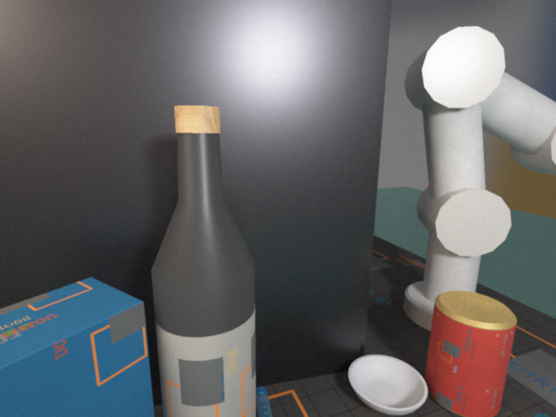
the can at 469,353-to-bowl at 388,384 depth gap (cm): 5.6
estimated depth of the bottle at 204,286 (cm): 21.1
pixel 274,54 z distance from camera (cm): 29.7
